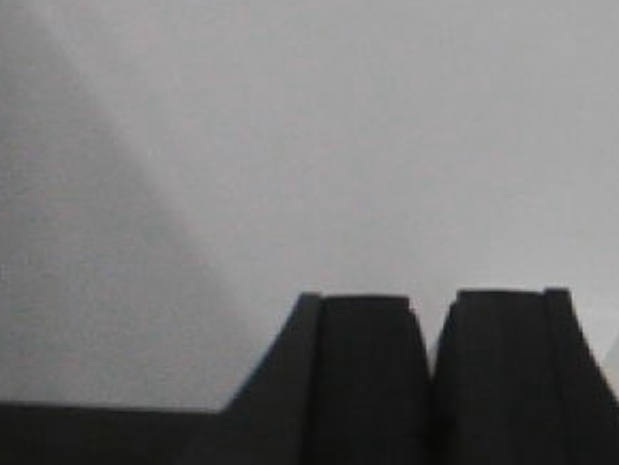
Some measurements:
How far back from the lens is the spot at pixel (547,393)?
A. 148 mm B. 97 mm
B.
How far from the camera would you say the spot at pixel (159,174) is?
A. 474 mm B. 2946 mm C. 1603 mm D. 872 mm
D.
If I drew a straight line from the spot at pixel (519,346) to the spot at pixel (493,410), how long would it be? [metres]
0.010 m
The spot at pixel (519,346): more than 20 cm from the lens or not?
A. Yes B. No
B.
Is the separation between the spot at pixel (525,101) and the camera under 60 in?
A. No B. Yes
B.
